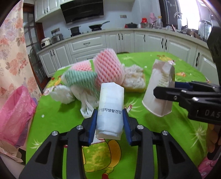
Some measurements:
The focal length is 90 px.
The green tablecloth near 158,129 is at a depth of 0.136 metres.
The range from the camera to the yellow sponge near 136,81 is 0.206 metres.
The distance from the camera to the spot at pixel 93,39 comes out to 1.373 metres.
The distance separating the yellow sponge near 136,81 and the white paper packet near 110,108 is roughly 0.124 metres.
The depth of the white paper packet near 110,108 is 0.112 metres.
The spot at pixel 92,159 has a depth from the camera of 0.110 metres.
The spot at pixel 110,136 is at a depth of 0.092 metres.
